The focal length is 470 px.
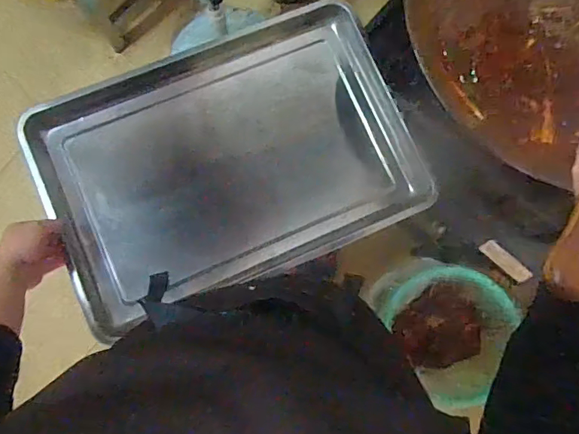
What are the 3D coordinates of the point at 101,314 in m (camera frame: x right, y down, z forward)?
(-0.274, 0.141, 0.668)

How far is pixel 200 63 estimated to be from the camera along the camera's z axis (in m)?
0.77

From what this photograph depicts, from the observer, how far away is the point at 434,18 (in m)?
0.70

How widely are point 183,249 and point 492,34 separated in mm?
556

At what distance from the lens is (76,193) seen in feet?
2.22

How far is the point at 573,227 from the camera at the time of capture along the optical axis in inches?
14.07

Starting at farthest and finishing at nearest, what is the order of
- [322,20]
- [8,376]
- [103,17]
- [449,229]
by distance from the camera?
[103,17] > [449,229] > [322,20] > [8,376]

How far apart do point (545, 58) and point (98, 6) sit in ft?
3.16

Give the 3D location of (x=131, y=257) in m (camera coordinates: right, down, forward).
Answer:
(-0.243, 0.061, 0.702)

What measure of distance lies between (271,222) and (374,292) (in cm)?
49.7

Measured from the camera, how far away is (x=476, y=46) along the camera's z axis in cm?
70.1

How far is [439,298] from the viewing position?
1.13 m

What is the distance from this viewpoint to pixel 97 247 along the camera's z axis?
680 mm

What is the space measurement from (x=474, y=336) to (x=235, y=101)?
0.73m

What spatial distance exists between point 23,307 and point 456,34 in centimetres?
69.7

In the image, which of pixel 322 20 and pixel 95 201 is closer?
pixel 95 201

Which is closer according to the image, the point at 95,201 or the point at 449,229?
the point at 95,201

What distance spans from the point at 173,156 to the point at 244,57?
205 millimetres

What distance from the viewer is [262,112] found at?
2.461 feet

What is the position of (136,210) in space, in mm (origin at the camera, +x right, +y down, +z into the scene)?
(-240, -10, 714)

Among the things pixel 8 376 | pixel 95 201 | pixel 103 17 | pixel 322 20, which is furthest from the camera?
pixel 103 17

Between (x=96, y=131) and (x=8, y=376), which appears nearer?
(x=8, y=376)

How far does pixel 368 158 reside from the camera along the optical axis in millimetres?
791
